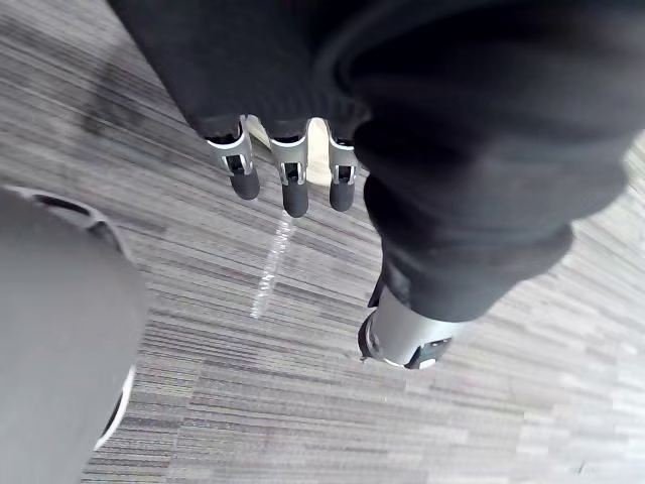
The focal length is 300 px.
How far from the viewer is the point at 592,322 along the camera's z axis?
0.98m

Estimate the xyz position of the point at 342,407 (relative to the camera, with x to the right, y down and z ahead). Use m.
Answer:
(0.018, 0.315, 0.614)

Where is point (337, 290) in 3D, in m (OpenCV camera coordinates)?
(0.008, 0.076, 0.593)

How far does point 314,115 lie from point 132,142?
0.48 metres

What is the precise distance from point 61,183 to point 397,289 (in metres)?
0.51

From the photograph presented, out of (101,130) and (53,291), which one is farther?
(101,130)

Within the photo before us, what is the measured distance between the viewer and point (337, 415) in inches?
24.03

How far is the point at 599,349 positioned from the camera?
1.00 metres

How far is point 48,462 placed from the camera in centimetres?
11.6

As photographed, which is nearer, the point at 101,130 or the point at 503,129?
the point at 503,129

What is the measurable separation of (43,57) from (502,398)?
1.15m

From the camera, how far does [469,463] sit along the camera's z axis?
0.78 metres

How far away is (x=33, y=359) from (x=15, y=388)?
1.1 cm

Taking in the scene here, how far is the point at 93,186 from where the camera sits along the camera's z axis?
41.9 centimetres

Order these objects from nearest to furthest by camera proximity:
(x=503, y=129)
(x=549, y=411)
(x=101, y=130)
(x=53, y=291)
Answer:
(x=503, y=129) < (x=53, y=291) < (x=101, y=130) < (x=549, y=411)

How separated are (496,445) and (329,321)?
634 millimetres

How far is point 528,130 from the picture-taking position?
0.139ft

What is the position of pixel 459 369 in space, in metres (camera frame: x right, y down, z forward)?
(0.312, 0.292, 0.757)

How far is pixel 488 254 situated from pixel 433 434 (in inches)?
32.36

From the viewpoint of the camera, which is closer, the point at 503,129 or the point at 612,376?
the point at 503,129

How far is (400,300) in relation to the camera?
3.35 inches

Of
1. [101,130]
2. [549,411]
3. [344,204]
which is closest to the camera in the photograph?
[344,204]

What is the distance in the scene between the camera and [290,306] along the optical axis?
55.5 centimetres
